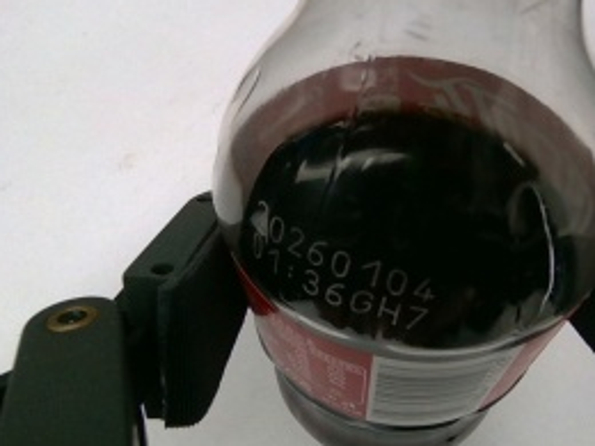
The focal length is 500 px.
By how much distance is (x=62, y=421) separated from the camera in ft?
0.19

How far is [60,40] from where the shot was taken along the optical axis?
33.5cm

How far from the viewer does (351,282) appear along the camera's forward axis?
0.07 m

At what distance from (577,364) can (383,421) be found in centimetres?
14.5

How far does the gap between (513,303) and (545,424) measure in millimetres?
148

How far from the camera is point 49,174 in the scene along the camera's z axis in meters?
0.27

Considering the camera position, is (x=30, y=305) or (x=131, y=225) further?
(x=131, y=225)

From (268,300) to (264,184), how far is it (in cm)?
1.8

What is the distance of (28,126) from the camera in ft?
0.96

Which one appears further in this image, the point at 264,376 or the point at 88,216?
the point at 88,216

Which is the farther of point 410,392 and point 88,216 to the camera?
point 88,216

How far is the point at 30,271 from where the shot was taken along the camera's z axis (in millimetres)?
239

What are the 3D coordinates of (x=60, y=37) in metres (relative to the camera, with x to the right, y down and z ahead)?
(-0.149, -0.119, 0.337)

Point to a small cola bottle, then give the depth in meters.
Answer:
(419, 250), 0.066 meters

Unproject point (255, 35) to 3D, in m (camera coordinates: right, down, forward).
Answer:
(-0.027, -0.123, 0.329)

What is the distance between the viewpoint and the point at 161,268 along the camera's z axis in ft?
0.27

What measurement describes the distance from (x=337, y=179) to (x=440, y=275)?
19mm

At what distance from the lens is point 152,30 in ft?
1.10
